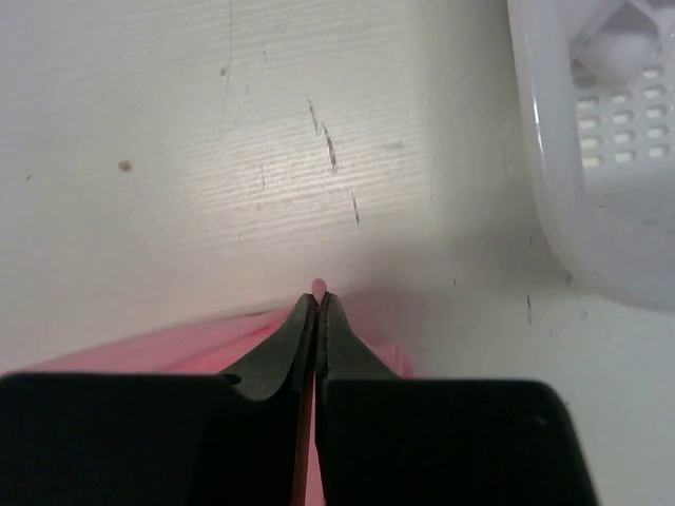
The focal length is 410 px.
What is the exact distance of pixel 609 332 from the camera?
0.214 m

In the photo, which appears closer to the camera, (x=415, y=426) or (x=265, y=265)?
(x=415, y=426)

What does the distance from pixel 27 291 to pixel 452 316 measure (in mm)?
237

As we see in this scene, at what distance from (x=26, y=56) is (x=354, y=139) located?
0.181 metres

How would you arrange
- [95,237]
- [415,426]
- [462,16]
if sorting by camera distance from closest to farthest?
[415,426]
[462,16]
[95,237]

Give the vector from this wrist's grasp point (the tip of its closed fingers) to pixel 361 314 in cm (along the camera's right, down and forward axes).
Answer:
(1.9, 1.3, 7.1)

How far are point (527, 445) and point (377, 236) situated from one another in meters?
0.188

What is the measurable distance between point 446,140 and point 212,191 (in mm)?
125

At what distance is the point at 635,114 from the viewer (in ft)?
0.661

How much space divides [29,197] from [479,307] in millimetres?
252

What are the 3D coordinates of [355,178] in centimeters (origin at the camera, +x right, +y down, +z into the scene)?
(0.9, -4.2, 21.5)

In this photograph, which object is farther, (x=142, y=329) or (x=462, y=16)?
(x=142, y=329)

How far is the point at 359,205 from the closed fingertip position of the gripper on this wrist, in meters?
0.082

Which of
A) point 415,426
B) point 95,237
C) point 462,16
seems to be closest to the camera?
point 415,426

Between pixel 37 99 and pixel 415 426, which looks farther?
pixel 37 99

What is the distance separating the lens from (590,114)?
0.202 m

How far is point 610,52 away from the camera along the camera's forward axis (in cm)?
17.2

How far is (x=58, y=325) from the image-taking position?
0.231m

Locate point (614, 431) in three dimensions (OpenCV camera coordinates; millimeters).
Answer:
(148, 92, 219)

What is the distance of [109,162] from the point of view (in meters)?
0.221

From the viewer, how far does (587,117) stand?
0.203 meters

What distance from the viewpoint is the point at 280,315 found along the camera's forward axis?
223 millimetres

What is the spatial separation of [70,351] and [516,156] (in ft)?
0.872

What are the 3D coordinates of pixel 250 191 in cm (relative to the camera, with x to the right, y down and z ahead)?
(-4.6, -3.6, 21.8)

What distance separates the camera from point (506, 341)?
218 millimetres

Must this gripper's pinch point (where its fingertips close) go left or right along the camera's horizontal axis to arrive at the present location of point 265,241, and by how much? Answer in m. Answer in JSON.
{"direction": "left", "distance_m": 0.032}

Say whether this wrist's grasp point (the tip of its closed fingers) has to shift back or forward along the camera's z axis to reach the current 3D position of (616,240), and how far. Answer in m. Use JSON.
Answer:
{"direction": "back", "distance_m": 0.037}
